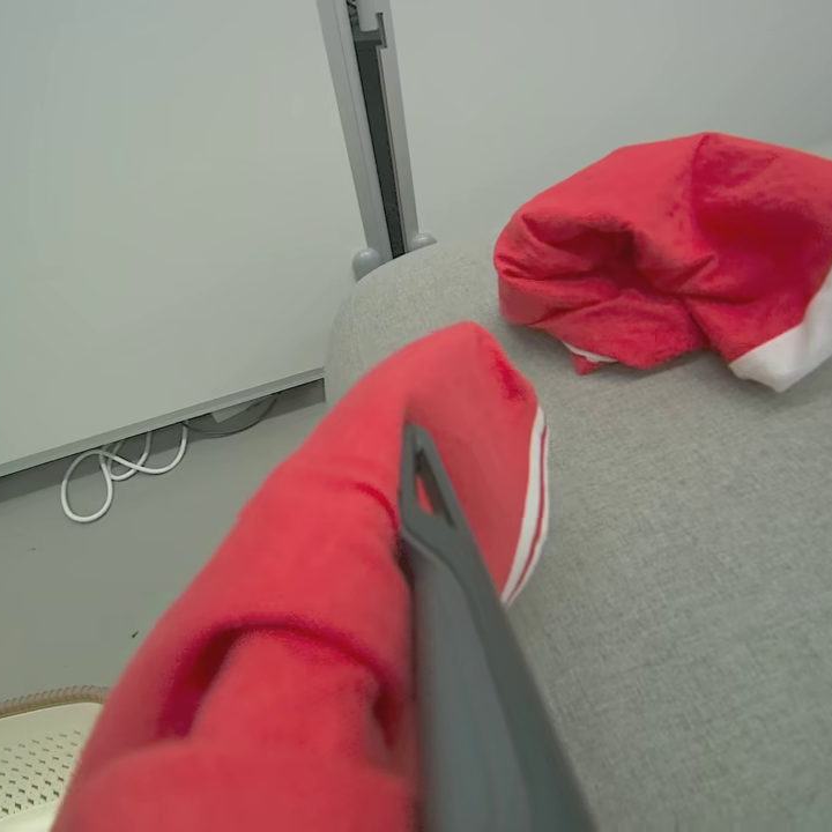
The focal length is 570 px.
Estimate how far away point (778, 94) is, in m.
0.75
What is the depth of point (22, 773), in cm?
46.8
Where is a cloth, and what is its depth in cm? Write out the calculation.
Pixel: (722, 244)
Edges: (709, 346), (728, 137)
Size in pixels = sqrt((728 - 709)^2 + (346 - 137)^2) = 210 px
Physical size ≈ 9.5 cm
Distance from the camera = focal length * physical size / size in pixels = 570 * 9.5 / 210 = 25.8 cm
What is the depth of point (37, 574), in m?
0.74
